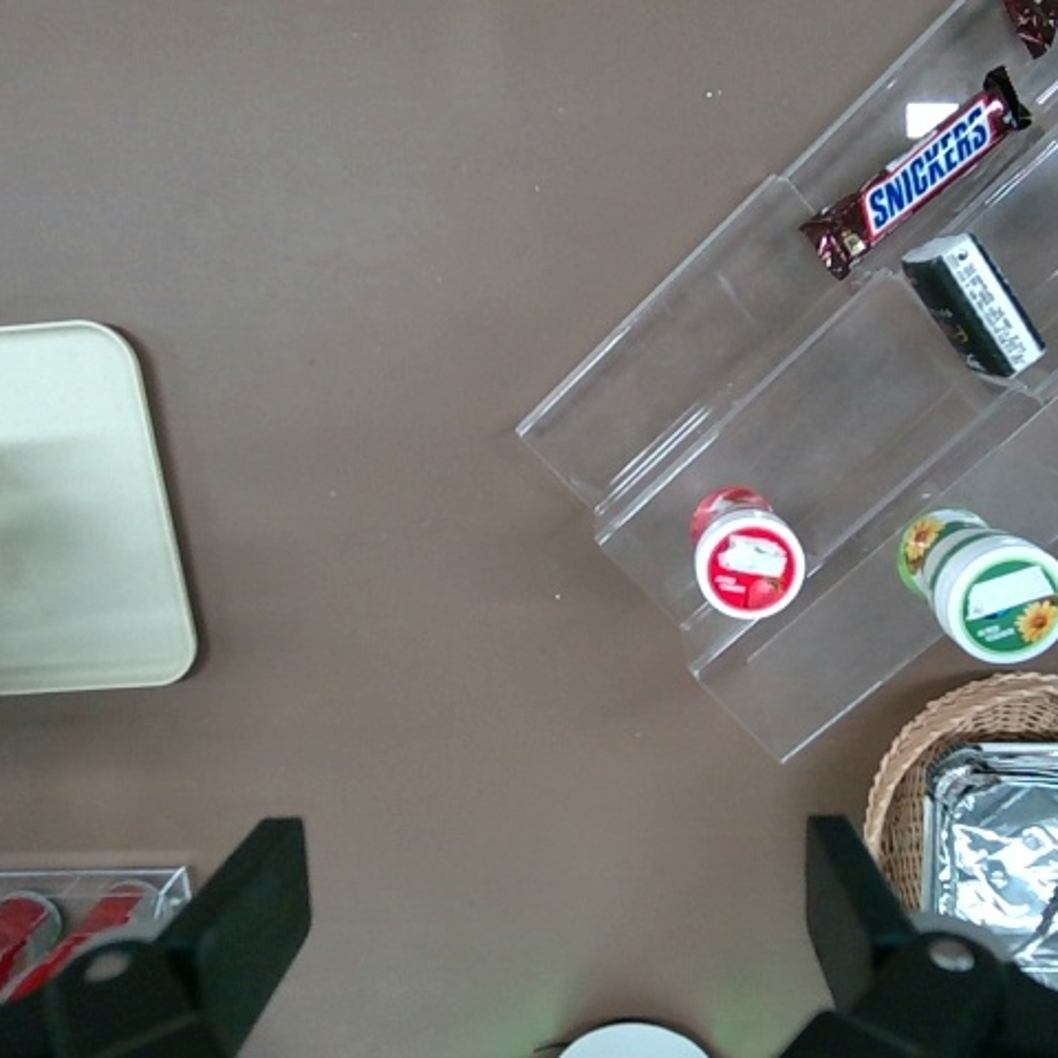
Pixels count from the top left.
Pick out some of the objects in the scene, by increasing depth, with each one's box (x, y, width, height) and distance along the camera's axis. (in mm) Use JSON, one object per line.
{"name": "white tub with red label", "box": [692, 487, 115, 132], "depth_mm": 384}
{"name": "small black box", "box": [902, 234, 143, 143], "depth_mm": 412}
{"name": "chocolate bar", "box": [800, 68, 229, 210], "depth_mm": 486}

